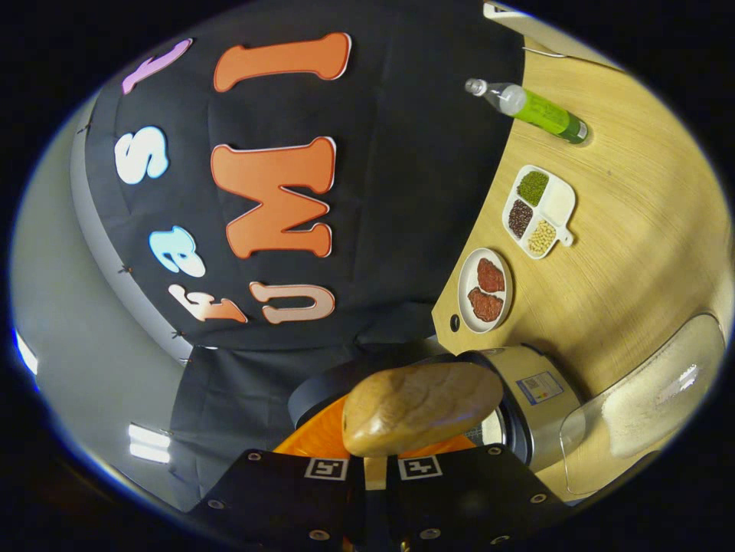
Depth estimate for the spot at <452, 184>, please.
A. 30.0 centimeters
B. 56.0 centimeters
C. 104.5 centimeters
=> B
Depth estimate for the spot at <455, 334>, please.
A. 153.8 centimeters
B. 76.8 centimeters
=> B
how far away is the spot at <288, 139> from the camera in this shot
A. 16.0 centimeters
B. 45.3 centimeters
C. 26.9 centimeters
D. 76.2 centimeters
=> B
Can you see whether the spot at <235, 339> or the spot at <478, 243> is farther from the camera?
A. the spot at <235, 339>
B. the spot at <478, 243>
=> A
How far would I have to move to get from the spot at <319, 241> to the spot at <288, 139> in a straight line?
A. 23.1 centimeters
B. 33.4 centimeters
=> B
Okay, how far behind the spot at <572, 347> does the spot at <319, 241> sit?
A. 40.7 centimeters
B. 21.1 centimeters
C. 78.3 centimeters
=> A
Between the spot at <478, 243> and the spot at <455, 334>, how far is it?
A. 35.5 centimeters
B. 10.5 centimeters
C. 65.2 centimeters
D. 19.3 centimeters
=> A
